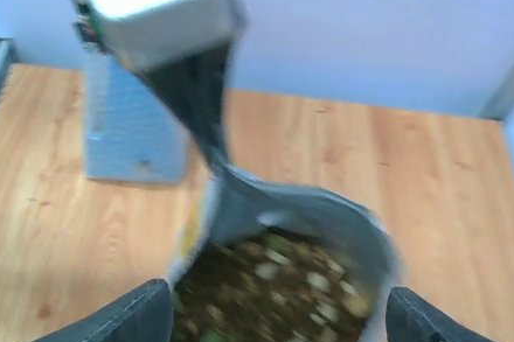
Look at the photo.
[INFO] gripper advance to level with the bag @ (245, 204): 5.9 inches
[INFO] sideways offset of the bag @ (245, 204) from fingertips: 1.2 inches to the left
